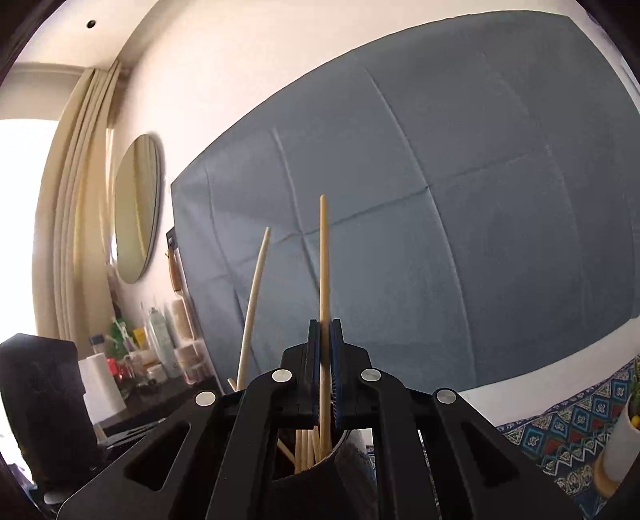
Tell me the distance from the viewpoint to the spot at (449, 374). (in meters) 0.302 meters
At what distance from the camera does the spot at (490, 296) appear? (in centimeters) 26.9 centimeters
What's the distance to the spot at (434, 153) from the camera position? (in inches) 11.3 inches
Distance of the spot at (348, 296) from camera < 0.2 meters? No
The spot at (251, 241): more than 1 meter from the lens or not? No
